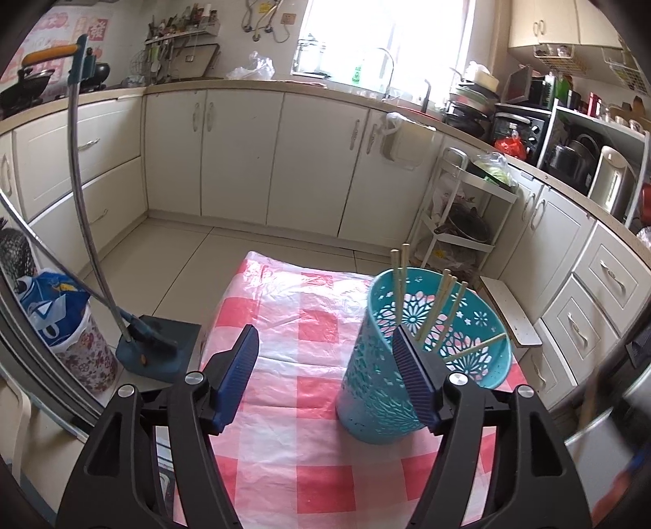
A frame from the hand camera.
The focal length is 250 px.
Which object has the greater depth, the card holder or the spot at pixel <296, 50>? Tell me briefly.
This photo doesn't show any card holder.
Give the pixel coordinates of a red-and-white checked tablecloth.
<309, 326>
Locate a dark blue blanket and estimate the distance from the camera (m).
I can't tell, because I don't see any dark blue blanket.
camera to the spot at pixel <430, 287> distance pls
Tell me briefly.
0.229 meters or so.
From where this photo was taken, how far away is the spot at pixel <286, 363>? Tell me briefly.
I'd estimate 0.283 meters.
